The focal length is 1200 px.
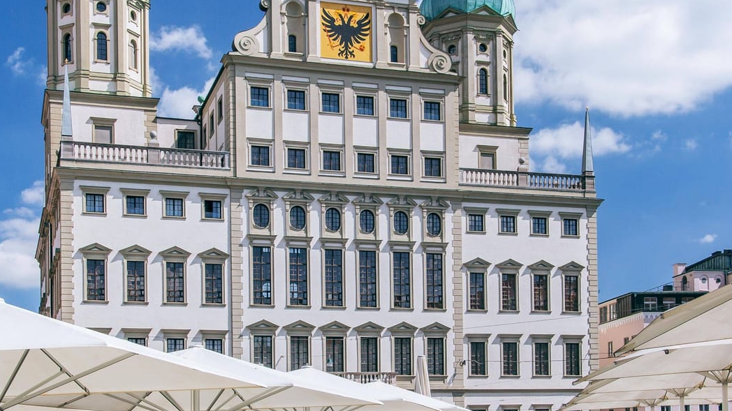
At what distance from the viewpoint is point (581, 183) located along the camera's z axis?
2208 inches

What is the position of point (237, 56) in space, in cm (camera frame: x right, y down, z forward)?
(-535, -622, 5065)

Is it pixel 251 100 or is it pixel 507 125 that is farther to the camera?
pixel 507 125

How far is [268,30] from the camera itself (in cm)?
5209

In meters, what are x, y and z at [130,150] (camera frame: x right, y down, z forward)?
(-9.69, -2.27, 49.86)

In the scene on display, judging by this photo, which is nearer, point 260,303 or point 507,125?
point 260,303

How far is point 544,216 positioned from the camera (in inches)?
2173

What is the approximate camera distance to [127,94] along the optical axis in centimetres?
5595

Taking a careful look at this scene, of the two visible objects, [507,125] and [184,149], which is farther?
[507,125]

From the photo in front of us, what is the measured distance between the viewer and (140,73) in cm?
5745

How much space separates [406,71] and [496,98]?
965 centimetres

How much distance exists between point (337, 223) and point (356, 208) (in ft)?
3.43

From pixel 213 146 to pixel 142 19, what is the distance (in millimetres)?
7993

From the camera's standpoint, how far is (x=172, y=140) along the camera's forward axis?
195 feet

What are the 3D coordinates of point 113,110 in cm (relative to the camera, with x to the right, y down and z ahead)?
(-1151, -432, 5525)

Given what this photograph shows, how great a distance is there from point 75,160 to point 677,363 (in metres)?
36.9

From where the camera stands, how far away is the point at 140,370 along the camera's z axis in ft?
36.5

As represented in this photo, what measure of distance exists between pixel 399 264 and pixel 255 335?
718cm

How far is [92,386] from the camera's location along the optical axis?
1152 centimetres

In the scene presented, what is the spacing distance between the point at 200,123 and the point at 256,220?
1092 cm

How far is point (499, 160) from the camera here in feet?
197
